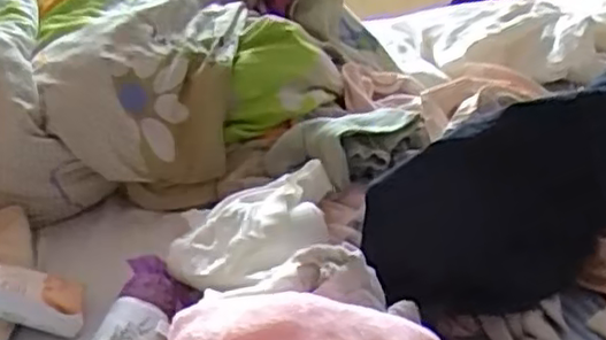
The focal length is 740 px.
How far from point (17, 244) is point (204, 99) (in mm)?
256

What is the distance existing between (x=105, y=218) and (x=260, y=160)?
0.187m

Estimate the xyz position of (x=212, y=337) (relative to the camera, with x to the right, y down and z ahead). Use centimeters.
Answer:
(-6.1, 11.2, 49.6)

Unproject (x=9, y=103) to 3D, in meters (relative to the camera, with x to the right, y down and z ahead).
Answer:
(-0.297, -0.067, 0.723)

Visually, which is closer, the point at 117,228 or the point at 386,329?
the point at 386,329

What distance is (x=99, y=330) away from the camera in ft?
1.999

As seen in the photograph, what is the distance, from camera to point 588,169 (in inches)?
28.21

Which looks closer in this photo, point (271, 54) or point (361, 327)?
point (361, 327)

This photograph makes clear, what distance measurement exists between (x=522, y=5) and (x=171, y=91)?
61.3 cm

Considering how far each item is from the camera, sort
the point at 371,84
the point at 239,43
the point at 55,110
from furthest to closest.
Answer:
the point at 371,84, the point at 239,43, the point at 55,110

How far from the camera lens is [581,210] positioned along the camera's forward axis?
2.402ft

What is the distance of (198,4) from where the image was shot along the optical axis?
0.932 m

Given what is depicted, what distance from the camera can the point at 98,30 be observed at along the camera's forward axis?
0.809 meters

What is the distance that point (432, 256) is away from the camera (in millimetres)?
721

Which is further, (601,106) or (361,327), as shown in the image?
(601,106)

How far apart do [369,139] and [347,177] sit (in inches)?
2.08

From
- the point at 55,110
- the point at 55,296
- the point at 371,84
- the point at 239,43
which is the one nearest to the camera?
the point at 55,296

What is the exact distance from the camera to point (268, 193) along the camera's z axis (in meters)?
0.726

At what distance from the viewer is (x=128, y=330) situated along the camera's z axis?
61.1cm

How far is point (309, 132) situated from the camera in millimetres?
799

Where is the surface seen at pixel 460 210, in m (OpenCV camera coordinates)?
(0.143, 0.037, 0.701)

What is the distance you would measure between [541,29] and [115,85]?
2.071ft

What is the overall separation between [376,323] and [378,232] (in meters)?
0.197
